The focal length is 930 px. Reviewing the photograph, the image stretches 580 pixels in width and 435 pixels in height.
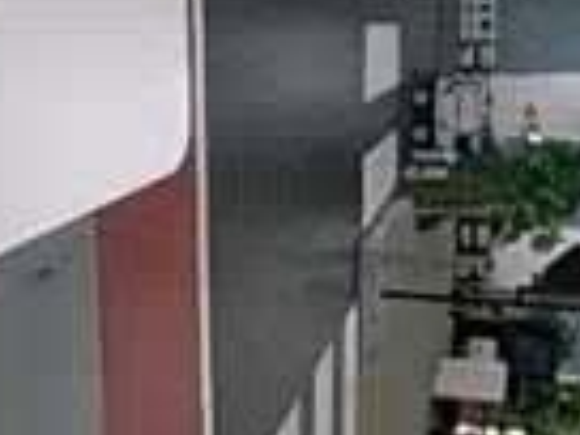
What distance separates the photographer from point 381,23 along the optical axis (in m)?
7.51

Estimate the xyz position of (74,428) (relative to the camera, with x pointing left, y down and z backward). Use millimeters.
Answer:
(554, 538, -2321)

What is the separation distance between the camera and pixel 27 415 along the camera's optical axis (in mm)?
2071

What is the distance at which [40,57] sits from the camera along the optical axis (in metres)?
0.47

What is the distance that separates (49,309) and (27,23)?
177.6 centimetres

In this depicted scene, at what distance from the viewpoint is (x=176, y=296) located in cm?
306.0

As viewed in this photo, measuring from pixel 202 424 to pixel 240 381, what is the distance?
1.776 feet

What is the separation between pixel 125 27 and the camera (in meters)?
0.56

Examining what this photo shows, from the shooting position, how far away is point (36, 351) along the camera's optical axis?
6.848 ft

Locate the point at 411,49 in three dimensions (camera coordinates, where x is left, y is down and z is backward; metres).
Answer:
(-1.180, -1.704, -9.540)

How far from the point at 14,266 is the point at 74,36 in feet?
5.16

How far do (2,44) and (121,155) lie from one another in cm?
14.3

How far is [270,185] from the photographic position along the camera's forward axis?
430.2 centimetres

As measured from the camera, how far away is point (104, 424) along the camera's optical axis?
8.249 ft

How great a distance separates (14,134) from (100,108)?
0.10m

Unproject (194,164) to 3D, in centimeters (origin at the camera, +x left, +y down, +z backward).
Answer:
(33.9, -18.4, -316.3)

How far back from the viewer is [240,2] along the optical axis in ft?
12.12
